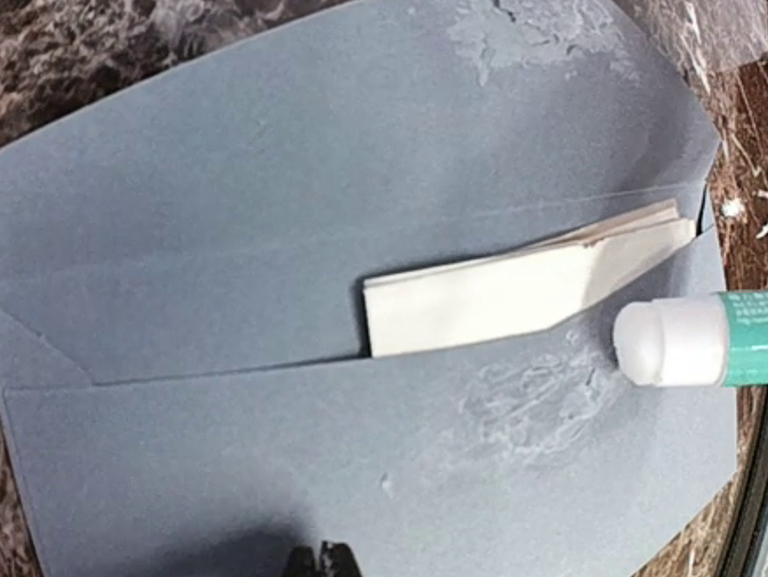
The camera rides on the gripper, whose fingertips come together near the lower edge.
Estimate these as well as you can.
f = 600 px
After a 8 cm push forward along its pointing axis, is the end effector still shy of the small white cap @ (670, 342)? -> No.
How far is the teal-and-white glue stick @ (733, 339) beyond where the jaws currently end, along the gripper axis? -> About 3.1 cm.
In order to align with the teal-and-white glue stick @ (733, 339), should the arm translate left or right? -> Right.
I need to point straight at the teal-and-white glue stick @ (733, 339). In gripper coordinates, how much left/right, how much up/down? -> Right by 9.2 cm; up by 2.4 cm.
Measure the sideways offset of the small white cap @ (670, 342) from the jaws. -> Right by 7.8 cm.
